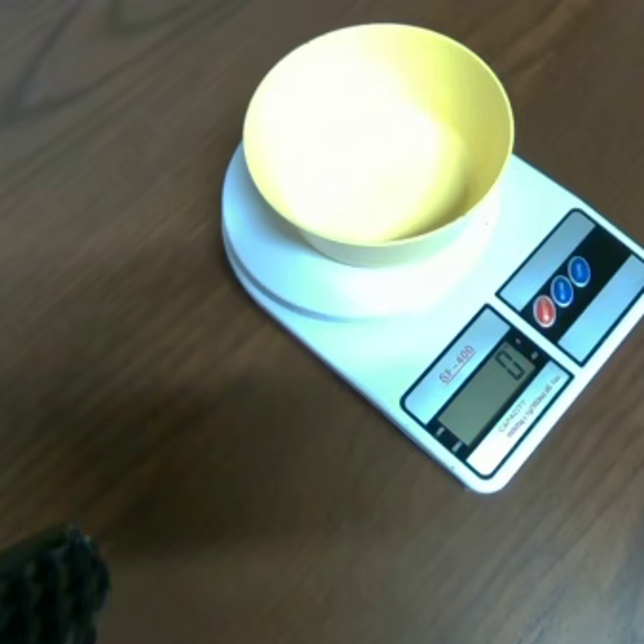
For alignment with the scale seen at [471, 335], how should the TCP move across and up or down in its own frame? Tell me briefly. Shift 1.5 inches to the right and 2.2 inches down.
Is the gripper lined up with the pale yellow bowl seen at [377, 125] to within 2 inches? yes
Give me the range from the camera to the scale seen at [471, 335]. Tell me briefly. 11.9 inches.
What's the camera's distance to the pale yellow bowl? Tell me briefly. About 12.4 inches.
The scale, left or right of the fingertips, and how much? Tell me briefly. 1.5 inches to the right.
